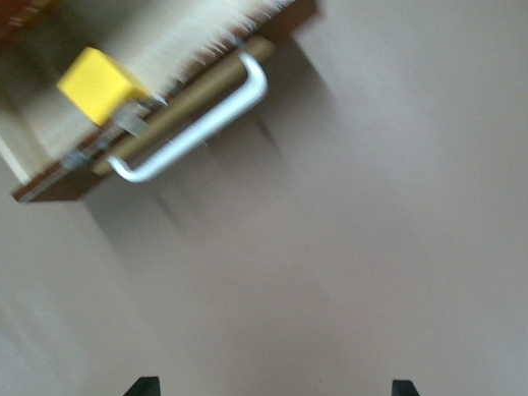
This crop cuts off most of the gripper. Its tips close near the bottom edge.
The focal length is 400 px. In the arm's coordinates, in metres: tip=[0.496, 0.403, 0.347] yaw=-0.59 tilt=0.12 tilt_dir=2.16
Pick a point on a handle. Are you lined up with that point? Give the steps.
Handle: at (196, 127)
Spot straight below the gripper: (326, 272)
Gap right in the picture ≈ -0.106 m
Gap up in the picture ≈ 0.154 m
Picture right, in the arm's axes = (cos(yaw), sin(yaw)) = (cos(-0.59), sin(-0.59)) = (0.831, -0.556)
Picture up, in the arm's axes = (-sin(yaw), cos(yaw)) = (0.556, 0.831)
Move = gap right × picture right + gap up × picture up = -0.106 × (0.831, -0.556) + 0.154 × (0.556, 0.831) = (-0.002, 0.187) m
Target = tip + move = (0.496, 0.403) + (-0.002, 0.187) = (0.494, 0.590) m
Distance to move = √((-0.002)² + 0.187²) = 0.187 m
Lined up (within 0.02 m)? 0.187 ≥ 0.02, so no
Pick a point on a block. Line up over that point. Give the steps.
Block: at (100, 85)
Spot straight below the gripper: (326, 272)
Gap right in the picture ≈ -0.188 m
Gap up in the picture ≈ 0.192 m
Picture right, in the arm's axes = (cos(yaw), sin(yaw)) = (cos(-0.59), sin(-0.59)) = (0.831, -0.556)
Picture up, in the arm's axes = (-sin(yaw), cos(yaw)) = (0.556, 0.831)
Move = gap right × picture right + gap up × picture up = -0.188 × (0.831, -0.556) + 0.192 × (0.556, 0.831) = (-0.049, 0.264) m
Target = tip + move = (0.496, 0.403) + (-0.049, 0.264) = (0.447, 0.667) m
Distance to move = √((-0.049)² + 0.264²) = 0.269 m
Lined up already (within 0.02 m)? 0.269 ≥ 0.02, so no
